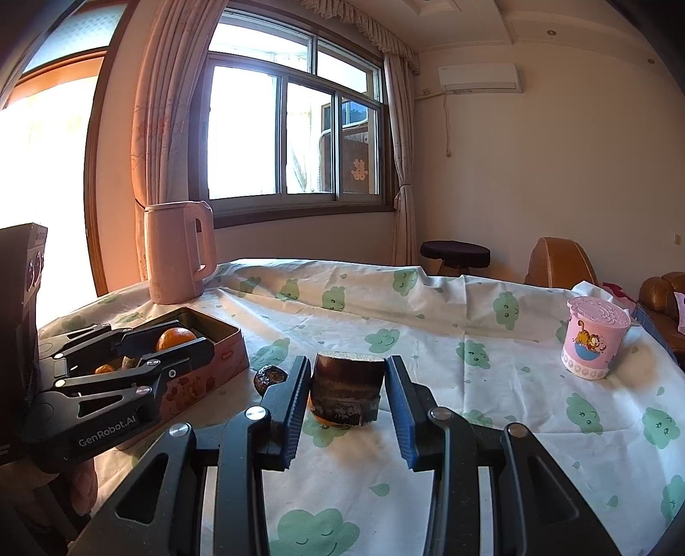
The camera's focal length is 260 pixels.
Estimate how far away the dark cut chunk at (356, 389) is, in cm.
10.9
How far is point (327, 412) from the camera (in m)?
0.105
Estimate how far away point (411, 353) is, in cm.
31.3
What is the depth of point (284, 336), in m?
0.351
